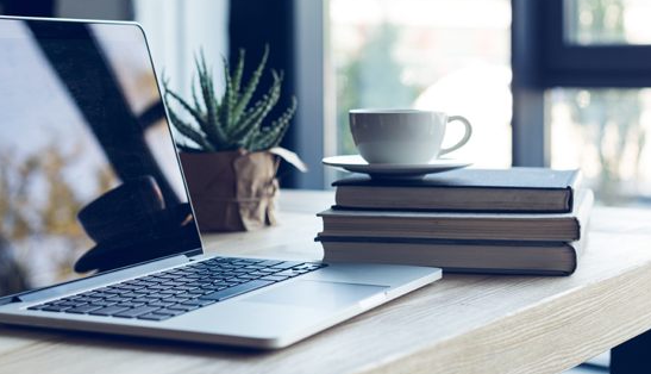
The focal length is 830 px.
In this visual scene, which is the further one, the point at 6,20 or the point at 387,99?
the point at 387,99

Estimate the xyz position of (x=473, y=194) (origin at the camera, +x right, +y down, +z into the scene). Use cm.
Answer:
(14, 1, 77)

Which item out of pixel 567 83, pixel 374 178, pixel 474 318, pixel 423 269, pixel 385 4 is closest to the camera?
pixel 474 318

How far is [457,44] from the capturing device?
7.54 ft

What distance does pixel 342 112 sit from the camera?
259 cm

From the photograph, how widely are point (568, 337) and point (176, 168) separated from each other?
0.39m

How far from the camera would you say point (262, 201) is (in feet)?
3.44

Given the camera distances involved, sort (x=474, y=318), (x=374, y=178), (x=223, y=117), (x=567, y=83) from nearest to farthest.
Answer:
(x=474, y=318), (x=374, y=178), (x=223, y=117), (x=567, y=83)

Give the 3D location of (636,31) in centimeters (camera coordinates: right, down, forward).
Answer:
(73, -37, 196)

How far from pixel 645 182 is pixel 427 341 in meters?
1.69

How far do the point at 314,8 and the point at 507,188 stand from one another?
73.8 inches

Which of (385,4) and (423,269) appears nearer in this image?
(423,269)

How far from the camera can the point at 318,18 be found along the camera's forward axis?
101 inches

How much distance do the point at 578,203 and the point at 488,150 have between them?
58.1 inches

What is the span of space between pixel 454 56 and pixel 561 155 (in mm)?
409

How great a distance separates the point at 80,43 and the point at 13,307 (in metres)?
0.27

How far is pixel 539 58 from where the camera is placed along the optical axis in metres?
2.10

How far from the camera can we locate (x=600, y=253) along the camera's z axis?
835 millimetres

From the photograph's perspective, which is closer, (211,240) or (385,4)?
(211,240)

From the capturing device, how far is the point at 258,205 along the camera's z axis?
41.3 inches

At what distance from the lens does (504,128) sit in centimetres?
221

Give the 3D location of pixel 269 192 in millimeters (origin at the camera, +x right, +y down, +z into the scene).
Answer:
(-72, 7, 1060)

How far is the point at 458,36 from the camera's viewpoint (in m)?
2.29
